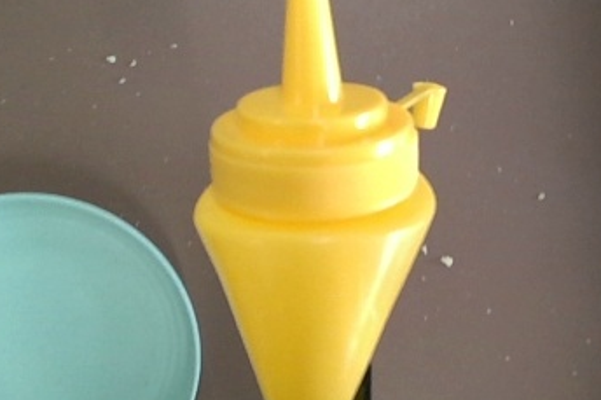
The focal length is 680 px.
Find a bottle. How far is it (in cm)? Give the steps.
Pixel: (317, 206)
Endpoints: (195, 225), (400, 285)
Size in pixels = √((400 - 195)² + (285 - 225)²) = 214 px
Actual size ≈ 3.8 cm
Depth = focal length × actual size / size in pixels = 680 × 3.8 / 214 = 12.1 cm
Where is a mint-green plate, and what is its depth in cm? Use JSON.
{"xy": [21, 336], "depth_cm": 41.1}
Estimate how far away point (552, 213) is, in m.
0.465
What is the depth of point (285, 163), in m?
0.113
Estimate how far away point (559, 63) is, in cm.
45.8
